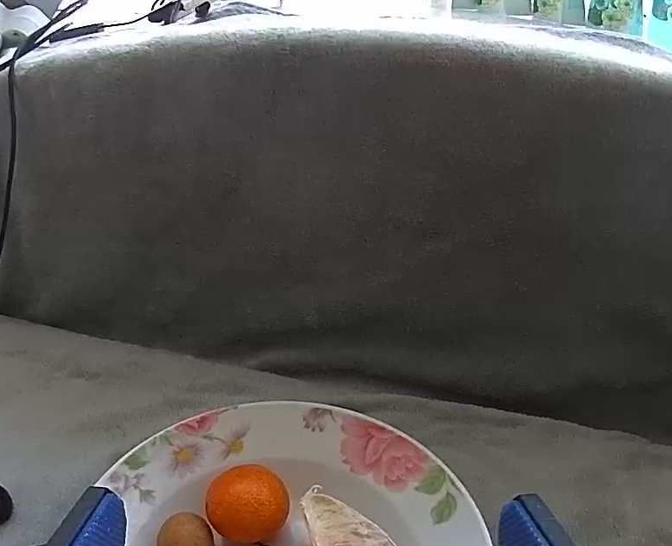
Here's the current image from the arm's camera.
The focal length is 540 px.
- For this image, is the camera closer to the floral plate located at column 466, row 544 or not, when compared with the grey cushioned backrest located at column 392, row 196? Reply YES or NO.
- YES
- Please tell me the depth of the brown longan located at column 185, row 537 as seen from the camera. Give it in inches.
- 7.8in
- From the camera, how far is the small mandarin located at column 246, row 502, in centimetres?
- 20.4cm
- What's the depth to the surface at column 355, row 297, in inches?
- 11.9in
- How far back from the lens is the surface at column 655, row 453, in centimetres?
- 25.5cm
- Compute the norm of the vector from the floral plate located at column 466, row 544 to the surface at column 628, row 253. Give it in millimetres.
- 162mm
